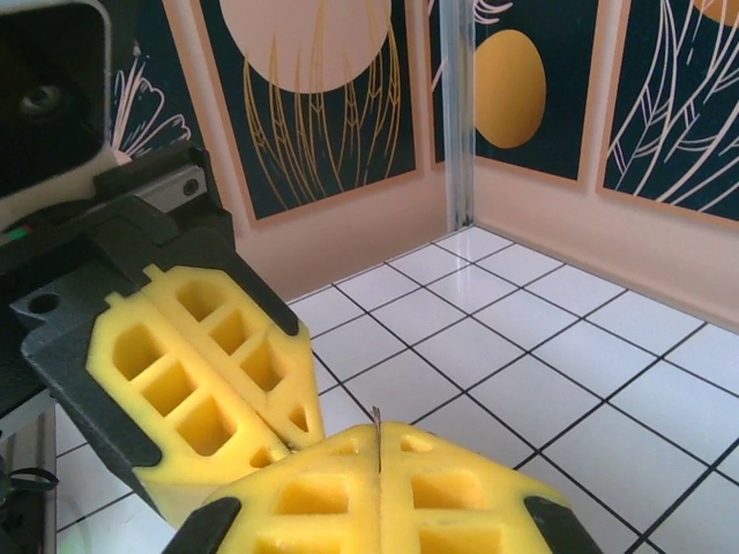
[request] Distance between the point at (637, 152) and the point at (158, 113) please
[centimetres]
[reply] 62.1 cm
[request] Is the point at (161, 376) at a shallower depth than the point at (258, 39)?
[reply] yes
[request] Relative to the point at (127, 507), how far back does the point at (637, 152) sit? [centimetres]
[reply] 16.8 cm
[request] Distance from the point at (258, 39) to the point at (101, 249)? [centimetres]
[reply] 59.6 cm
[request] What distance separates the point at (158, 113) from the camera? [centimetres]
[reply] 57.7 cm
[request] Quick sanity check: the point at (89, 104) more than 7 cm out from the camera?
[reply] yes
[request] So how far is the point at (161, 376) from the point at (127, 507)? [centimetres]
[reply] 41.4 cm
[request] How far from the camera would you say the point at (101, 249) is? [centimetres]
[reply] 11.3 cm
